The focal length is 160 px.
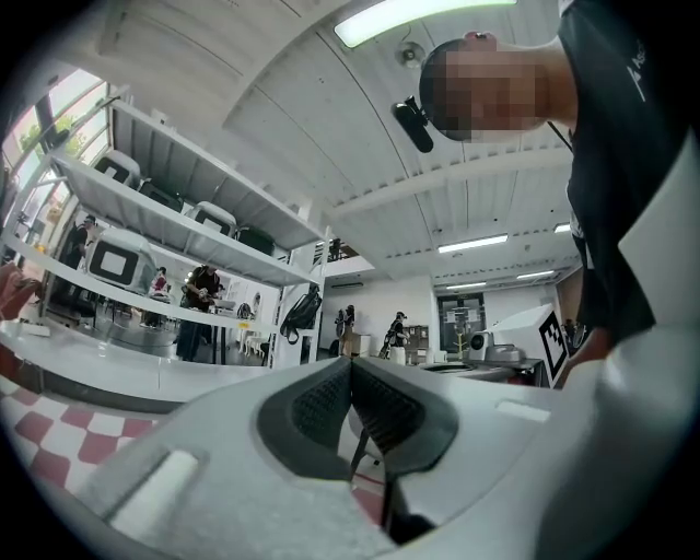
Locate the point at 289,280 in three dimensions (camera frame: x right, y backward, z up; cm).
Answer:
(-57.4, -151.6, -2.5)

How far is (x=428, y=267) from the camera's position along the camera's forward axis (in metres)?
4.909

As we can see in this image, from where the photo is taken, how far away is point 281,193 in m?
2.125

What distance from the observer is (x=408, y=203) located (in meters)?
2.609

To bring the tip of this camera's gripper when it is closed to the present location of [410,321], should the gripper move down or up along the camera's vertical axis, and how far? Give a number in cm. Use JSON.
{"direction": "down", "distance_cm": 129.3}

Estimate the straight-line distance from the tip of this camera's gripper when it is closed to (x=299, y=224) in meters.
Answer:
1.532

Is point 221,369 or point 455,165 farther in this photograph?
point 455,165

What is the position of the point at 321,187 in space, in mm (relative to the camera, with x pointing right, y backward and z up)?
(-453, -2404, 1434)

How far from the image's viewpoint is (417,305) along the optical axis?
498.8 centimetres

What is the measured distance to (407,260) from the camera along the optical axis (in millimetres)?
4557

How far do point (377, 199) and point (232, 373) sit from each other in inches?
109.00

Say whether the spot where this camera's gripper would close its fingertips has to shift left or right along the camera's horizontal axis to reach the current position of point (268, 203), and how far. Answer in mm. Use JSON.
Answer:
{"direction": "left", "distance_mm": 660}

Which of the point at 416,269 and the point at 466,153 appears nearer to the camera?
the point at 466,153

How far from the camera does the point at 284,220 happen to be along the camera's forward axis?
1.395 meters

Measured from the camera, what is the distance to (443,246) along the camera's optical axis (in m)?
3.096

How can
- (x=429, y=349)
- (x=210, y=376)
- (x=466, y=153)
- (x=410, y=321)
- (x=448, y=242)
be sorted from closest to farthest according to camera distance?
(x=210, y=376), (x=466, y=153), (x=448, y=242), (x=429, y=349), (x=410, y=321)

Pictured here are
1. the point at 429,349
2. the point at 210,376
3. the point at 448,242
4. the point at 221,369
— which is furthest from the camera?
the point at 429,349

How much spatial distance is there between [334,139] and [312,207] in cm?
97.1

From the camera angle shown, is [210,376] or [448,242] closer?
[210,376]

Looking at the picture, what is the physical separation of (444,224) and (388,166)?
5.844ft

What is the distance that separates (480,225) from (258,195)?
12.425ft

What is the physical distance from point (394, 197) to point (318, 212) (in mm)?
1164

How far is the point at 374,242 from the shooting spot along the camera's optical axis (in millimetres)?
3870

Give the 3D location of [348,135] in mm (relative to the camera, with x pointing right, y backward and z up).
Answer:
(-15, -1580, 1680)

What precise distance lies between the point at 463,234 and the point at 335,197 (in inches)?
110.58

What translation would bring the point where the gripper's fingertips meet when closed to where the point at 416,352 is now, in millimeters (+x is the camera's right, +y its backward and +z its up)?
(1882, -4165, -2079)

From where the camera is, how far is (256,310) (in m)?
4.459
